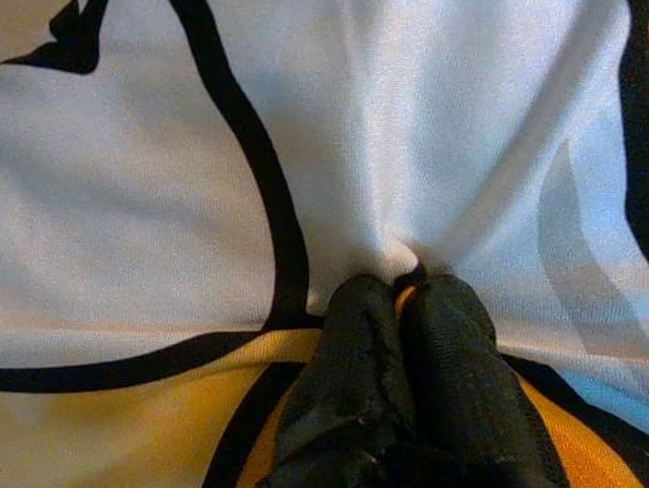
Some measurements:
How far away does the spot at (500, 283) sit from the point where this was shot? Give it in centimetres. 9.1 cm
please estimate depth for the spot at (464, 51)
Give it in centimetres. 8.1 cm
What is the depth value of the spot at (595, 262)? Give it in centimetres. 8.9 cm
